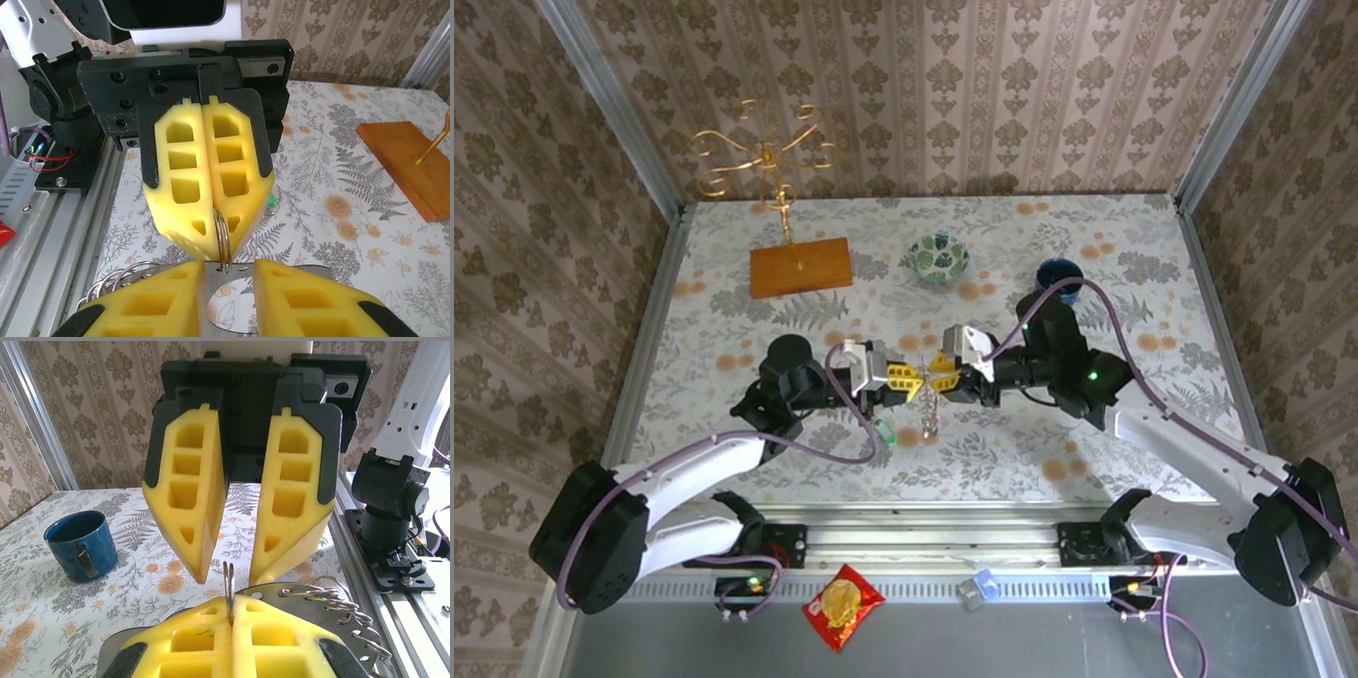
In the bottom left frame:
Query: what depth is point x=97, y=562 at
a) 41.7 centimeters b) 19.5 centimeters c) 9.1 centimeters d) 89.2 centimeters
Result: a) 41.7 centimeters
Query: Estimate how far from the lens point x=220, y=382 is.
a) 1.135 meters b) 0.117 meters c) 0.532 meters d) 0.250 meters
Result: b) 0.117 meters
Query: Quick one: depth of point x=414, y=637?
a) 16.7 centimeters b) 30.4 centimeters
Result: b) 30.4 centimeters
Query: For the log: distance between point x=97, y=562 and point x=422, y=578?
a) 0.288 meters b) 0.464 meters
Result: b) 0.464 meters
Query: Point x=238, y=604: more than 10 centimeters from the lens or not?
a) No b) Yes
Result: a) No
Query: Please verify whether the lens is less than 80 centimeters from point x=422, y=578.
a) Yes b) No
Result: a) Yes
